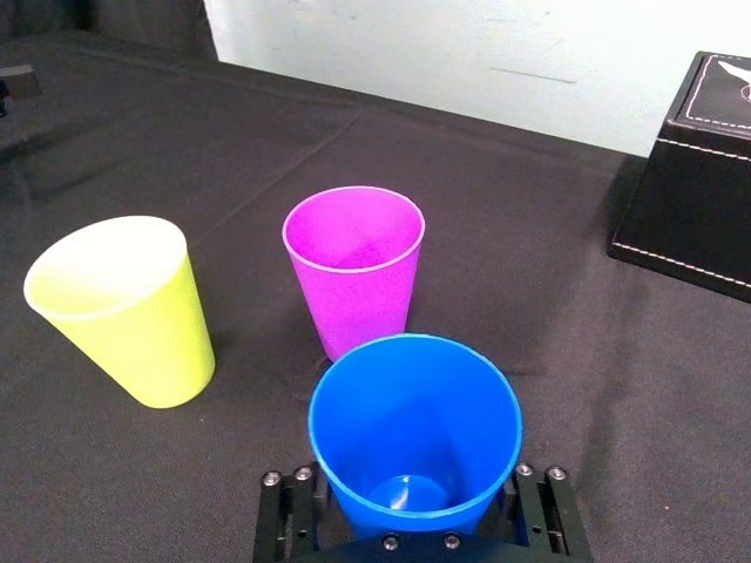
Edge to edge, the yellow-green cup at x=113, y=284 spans 6 centimetres.
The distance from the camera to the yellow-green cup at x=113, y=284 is 22 centimetres.
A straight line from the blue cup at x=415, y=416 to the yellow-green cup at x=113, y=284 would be 16 centimetres long.
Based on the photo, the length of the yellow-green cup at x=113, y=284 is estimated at 9 centimetres.
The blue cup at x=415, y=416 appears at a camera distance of 18 centimetres.
